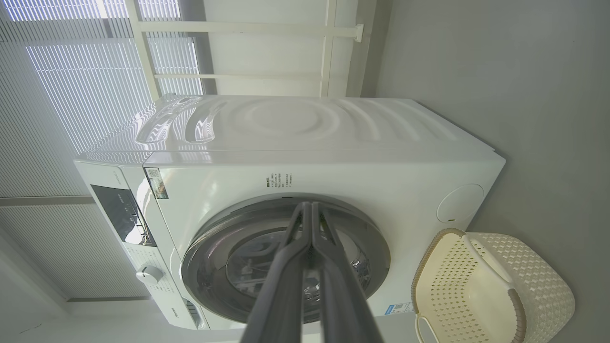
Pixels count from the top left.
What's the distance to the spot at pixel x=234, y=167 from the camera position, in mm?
408 mm

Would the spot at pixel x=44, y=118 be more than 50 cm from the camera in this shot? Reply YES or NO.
YES

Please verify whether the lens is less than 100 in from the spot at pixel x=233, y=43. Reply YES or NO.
YES

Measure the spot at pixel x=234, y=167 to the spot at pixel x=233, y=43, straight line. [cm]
98.6 cm

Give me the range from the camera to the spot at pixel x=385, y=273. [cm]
52.1 cm

